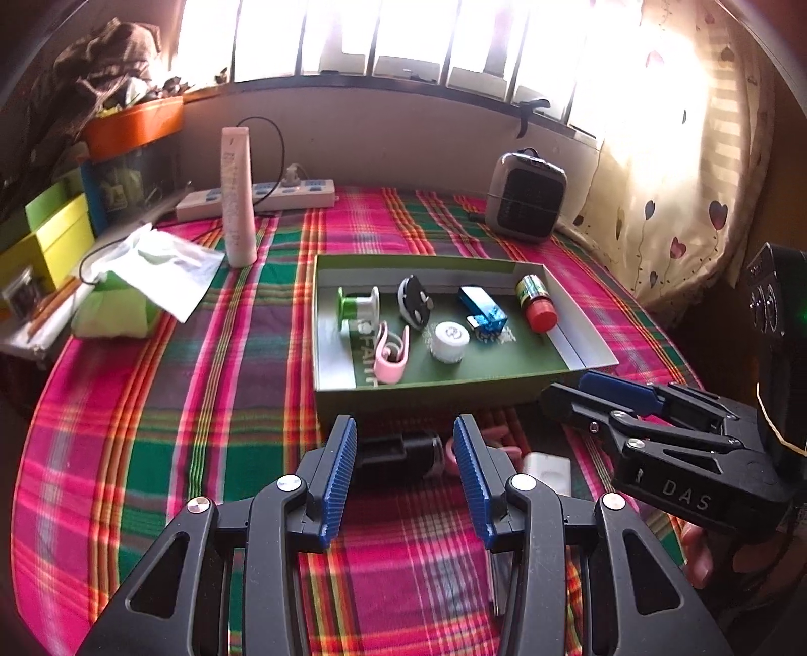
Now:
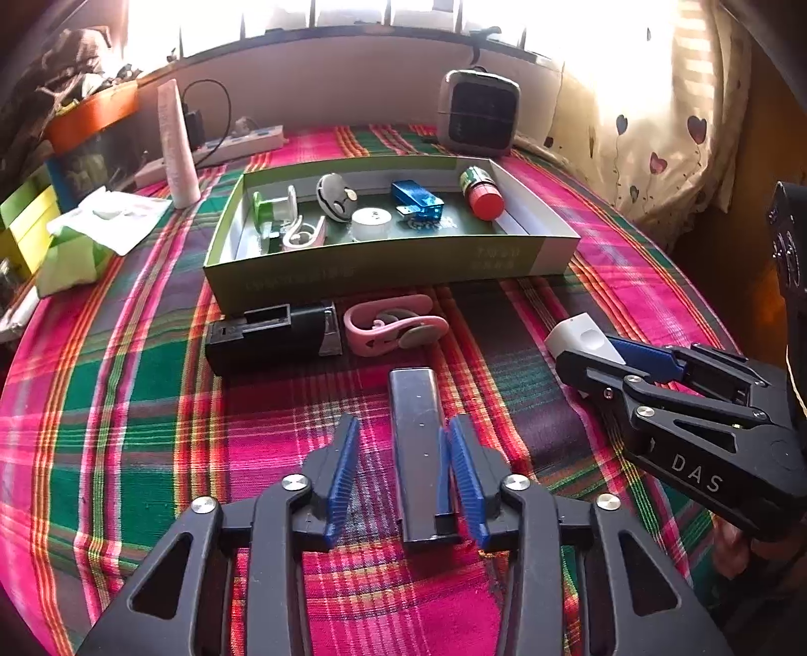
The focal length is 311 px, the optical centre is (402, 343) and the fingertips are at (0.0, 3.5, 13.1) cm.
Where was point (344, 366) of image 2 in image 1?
[439, 484]
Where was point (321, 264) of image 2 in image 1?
[424, 397]
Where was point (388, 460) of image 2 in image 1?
[478, 558]
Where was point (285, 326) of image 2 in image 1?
[402, 459]
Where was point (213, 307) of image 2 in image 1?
[304, 412]
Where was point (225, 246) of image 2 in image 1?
[313, 346]
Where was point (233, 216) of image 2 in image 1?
[313, 307]
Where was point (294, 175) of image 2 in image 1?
[367, 264]
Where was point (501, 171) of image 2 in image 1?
[551, 279]
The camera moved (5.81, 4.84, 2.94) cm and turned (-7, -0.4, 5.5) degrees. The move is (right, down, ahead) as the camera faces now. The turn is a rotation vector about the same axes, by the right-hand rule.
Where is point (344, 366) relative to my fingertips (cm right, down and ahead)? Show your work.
In image 1: (439, 484)
Lens distortion: small
With the camera's turn undone = (439, 484) rotated by (7, 0.4, -5.5) degrees = (450, 437)
Parallax in x = 450 - 344 = 106 px
Pixels from centre = 450 - 402 = 48 px
Depth = (focal length · move right - pixels from centre · move ahead) / parallax = (311 · 5.81 - 48 · 2.94) / 106 = (1806.91 - 141.12) / 106 = 1665.79 / 106 = 15.7 cm
Right of the camera = (x - centre x) · depth / focal length = (344 - 402) · 15.7 / 311 = -2.9 cm
Down from the camera = (y - centre y) · depth / focal length = (366 - 343) · 15.7 / 311 = 1.2 cm
Offset = (right, down, depth) - fingertips = (-2.9, 1.2, 15.7) - (0.0, 3.5, 13.1) = (-2.9, -2.3, 2.6) cm
Is that point where the fingertips would close? no
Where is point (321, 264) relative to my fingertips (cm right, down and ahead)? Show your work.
In image 1: (424, 397)
Lens distortion: small
With the camera's turn undone = (424, 397) rotated by (7, 0.4, -5.5) degrees = (429, 356)
Parallax in x = 429 - 321 = 108 px
Pixels from centre = 429 - 402 = 27 px
Depth = (focal length · move right - pixels from centre · move ahead) / parallax = (311 · 5.81 - 27 · 2.94) / 108 = (1806.91 - 79.38) / 108 = 1727.53 / 108 = 16.0 cm
Right of the camera ≈ -4.4 cm
Down from the camera ≈ -4.2 cm
Offset = (right, down, depth) - fingertips = (-4.4, -4.2, 16.0) - (0.0, 3.5, 13.1) = (-4.4, -7.7, 2.9) cm
Is that point where the fingertips would close? no
